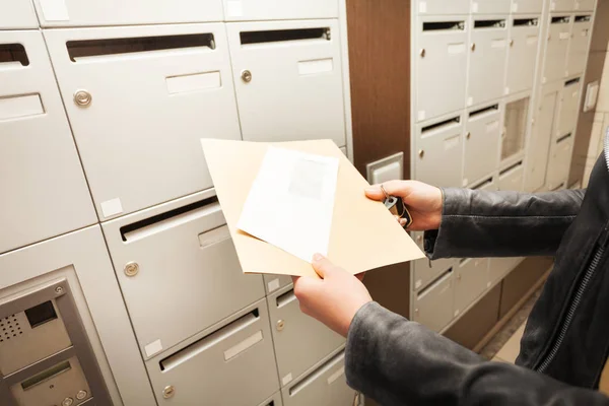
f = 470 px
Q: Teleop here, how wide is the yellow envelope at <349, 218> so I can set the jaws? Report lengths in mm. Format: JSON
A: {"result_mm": 207}
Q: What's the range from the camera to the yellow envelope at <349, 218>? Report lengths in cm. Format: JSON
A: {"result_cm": 72.0}
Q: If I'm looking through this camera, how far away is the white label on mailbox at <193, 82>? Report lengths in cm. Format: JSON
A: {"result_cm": 74.8}
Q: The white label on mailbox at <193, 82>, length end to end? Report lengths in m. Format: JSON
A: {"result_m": 0.086}
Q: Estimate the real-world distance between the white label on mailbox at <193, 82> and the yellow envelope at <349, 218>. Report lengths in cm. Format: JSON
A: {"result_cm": 33.1}
